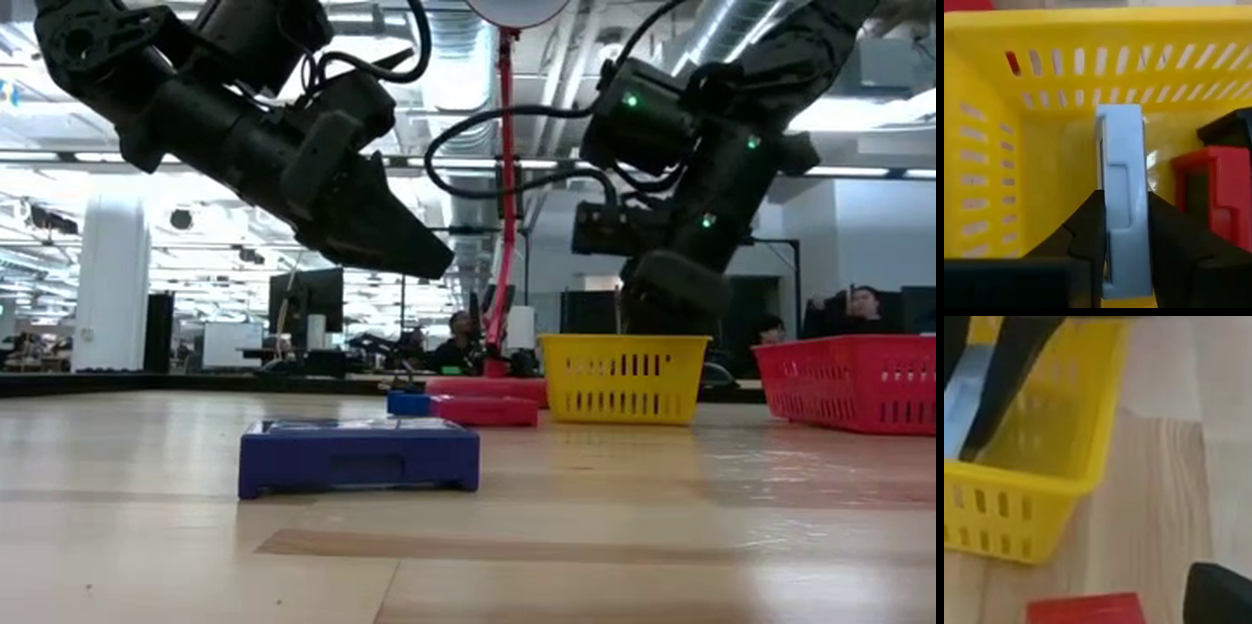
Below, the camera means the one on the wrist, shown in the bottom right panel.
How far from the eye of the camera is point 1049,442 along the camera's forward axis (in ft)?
0.90

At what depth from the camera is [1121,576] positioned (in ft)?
0.78

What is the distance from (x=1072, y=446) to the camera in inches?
10.64

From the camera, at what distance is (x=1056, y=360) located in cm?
28.1

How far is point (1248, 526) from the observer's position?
0.26m

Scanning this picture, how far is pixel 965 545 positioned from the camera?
228 millimetres

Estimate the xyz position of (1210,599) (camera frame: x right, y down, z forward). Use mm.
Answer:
(16, 19, 101)

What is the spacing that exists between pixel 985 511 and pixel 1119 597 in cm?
4.9

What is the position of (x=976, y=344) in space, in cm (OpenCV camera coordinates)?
(-4.6, -4.7, 25.2)

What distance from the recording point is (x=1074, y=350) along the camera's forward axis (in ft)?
0.91

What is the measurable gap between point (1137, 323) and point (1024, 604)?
0.548 feet

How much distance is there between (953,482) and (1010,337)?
58 millimetres

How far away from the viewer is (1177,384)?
0.31 metres

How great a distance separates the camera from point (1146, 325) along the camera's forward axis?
33.6 centimetres

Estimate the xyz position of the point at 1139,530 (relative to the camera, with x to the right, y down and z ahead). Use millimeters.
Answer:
(14, 22, 251)
